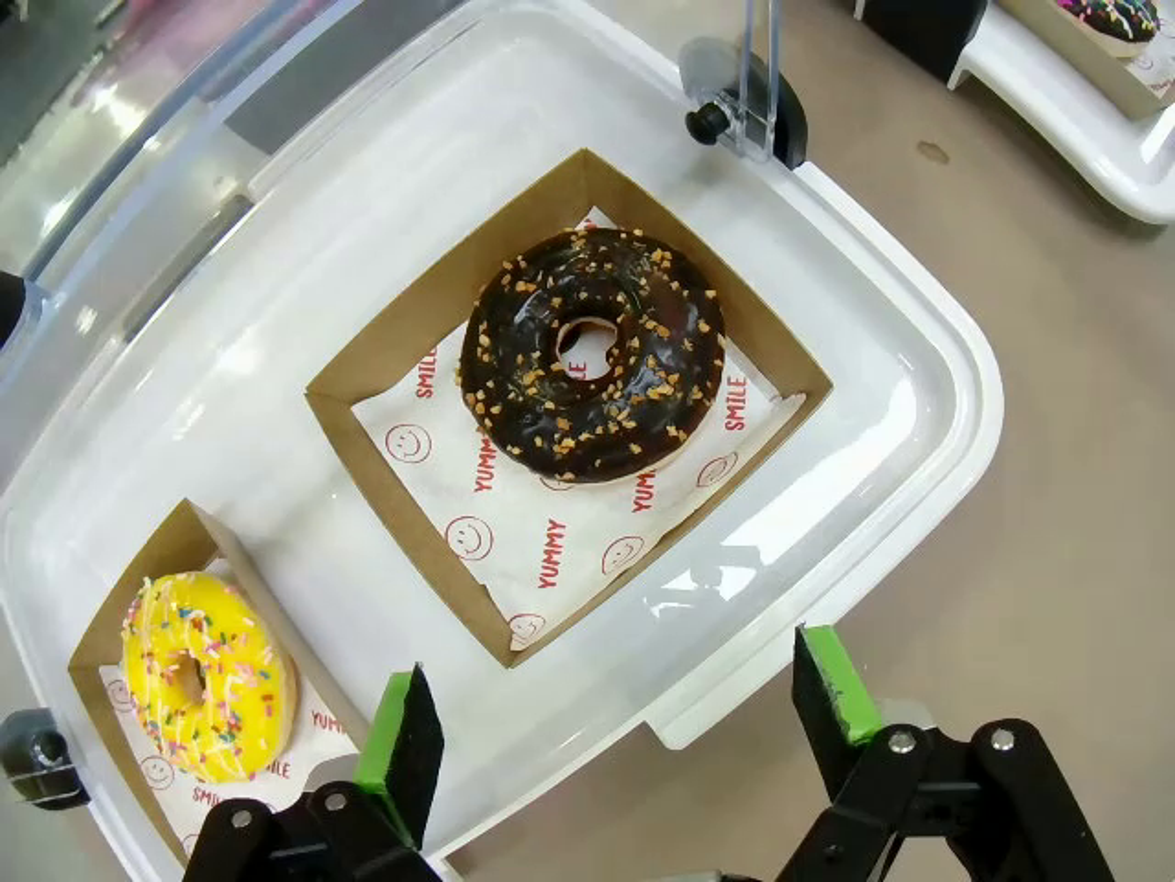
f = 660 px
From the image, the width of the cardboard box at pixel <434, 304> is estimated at 15 cm.
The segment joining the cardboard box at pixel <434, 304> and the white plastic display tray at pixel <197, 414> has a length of 14 cm.
